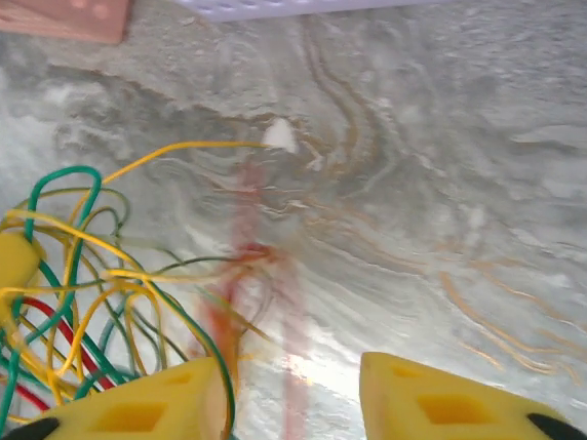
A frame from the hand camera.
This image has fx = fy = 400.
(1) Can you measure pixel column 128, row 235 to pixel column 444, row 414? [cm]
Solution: About 25.0 centimetres
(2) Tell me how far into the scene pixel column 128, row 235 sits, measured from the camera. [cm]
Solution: About 27.7 centimetres
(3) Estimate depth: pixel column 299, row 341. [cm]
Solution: About 20.5 centimetres
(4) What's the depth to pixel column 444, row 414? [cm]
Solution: About 7.3 centimetres
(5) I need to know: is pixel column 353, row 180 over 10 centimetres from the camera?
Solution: Yes
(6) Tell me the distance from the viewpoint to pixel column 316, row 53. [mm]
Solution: About 201 millimetres
